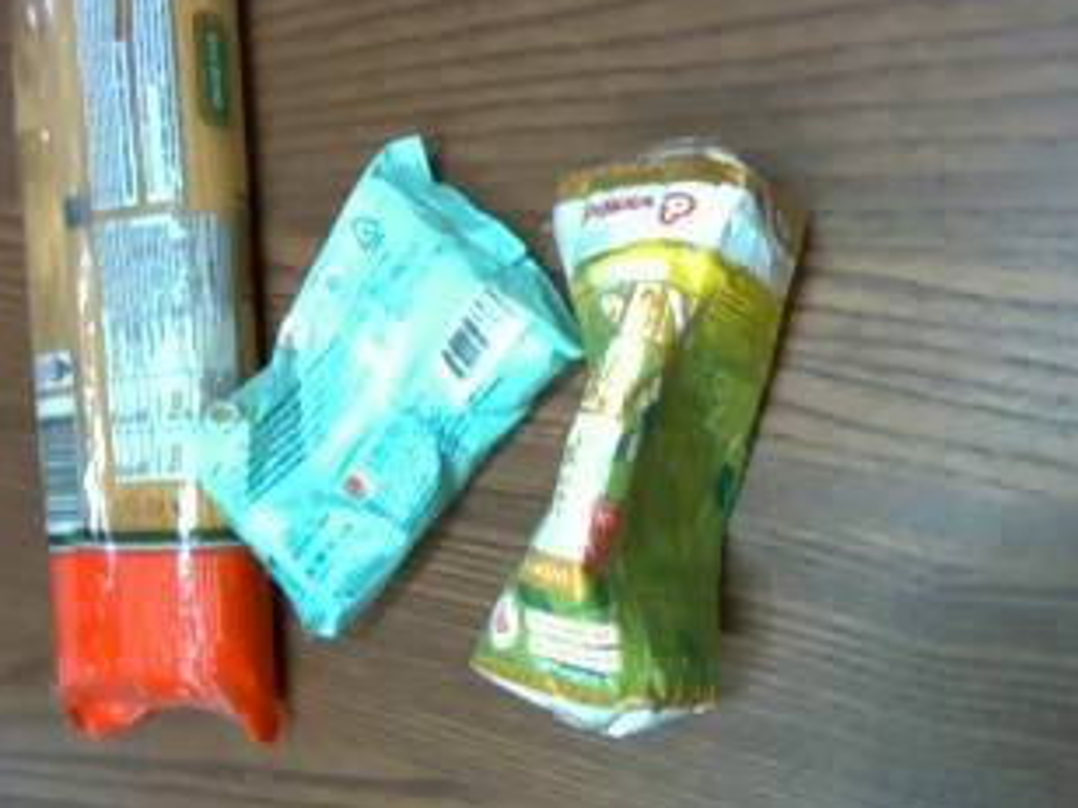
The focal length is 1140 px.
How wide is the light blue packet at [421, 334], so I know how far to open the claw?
7.1 centimetres

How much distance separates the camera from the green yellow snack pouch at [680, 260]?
25.3 centimetres

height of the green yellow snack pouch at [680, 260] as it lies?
6.6 centimetres

